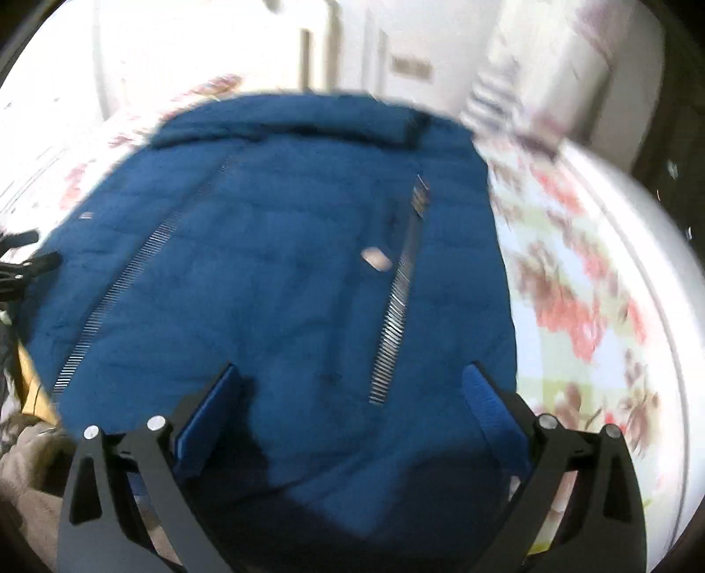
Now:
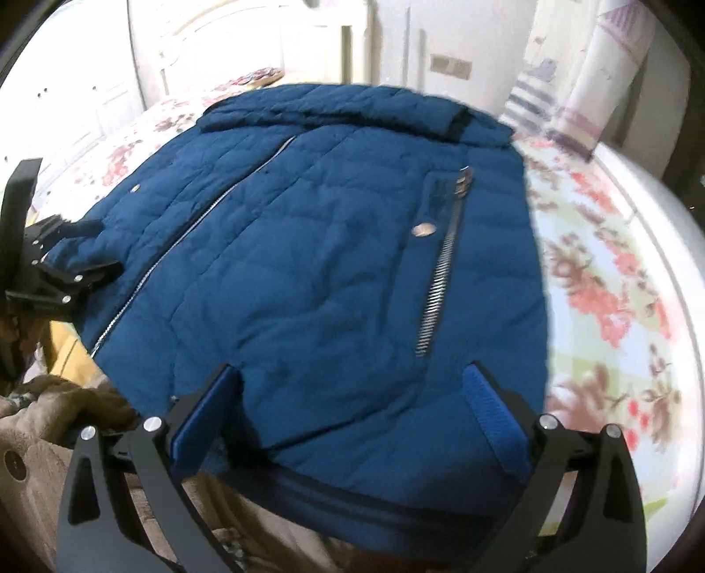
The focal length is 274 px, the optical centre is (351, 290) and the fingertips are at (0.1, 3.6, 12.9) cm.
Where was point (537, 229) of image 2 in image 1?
[501, 240]
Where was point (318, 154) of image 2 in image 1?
[263, 172]
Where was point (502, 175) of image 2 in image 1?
[461, 184]
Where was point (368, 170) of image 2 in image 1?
[315, 189]
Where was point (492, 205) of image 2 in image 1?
[450, 220]
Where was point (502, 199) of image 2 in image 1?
[461, 213]
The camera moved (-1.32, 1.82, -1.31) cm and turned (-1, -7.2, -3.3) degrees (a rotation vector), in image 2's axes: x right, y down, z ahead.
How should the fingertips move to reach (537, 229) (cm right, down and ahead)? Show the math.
Match in image 1: (501, 240)
Lens distortion: too large to triangulate
Depth ≈ 21.5 cm
Right of the camera ≈ 18.0 cm
Down from the camera ≈ -5.8 cm
From the fingertips = (right, down, depth) - fingertips = (18.0, -5.8, 21.5) - (0.1, 3.6, 12.9) = (17.9, -9.4, 8.6) cm
Between the fingers? no
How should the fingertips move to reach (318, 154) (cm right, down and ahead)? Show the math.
Match in image 1: (263, 172)
Lens distortion: too large to triangulate
Depth ≈ 24.0 cm
Right of the camera ≈ -3.3 cm
Down from the camera ≈ -13.1 cm
From the fingertips = (right, down, depth) - fingertips = (-3.3, -13.1, 24.0) - (0.1, 3.6, 12.9) = (-3.4, -16.7, 11.1) cm
Between the fingers? no
